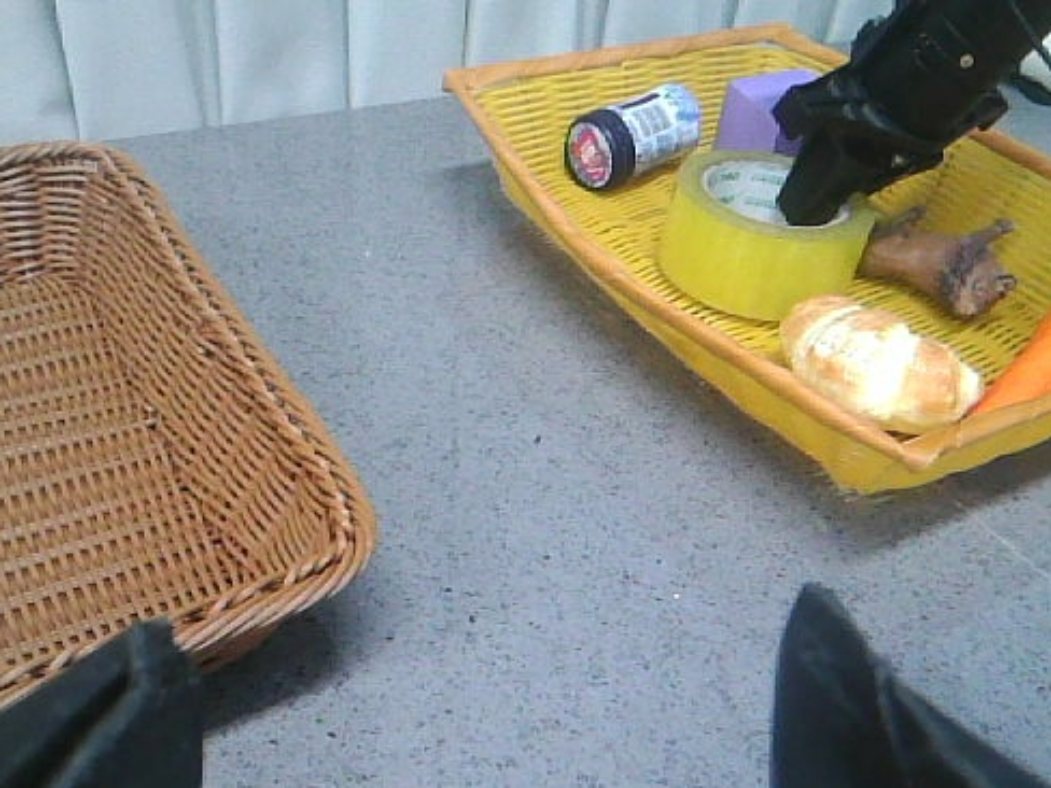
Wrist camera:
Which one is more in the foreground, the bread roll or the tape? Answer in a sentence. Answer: Of the tape and the bread roll, the one nearer the lens is the bread roll.
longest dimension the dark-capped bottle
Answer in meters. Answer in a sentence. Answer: In the real world, the longest dimension of the dark-capped bottle is about 0.094 m.
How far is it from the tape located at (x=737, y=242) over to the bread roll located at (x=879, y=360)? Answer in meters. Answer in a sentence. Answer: The actual distance between the tape and the bread roll is close to 0.116 m.
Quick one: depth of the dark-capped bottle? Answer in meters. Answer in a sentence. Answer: Seen from the camera, the dark-capped bottle lies at a depth of 0.649 m.
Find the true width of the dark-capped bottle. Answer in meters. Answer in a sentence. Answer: The width of the dark-capped bottle is 0.044 m.
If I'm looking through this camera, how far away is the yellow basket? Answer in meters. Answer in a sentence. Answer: The yellow basket appears at a camera distance of 0.478 m.
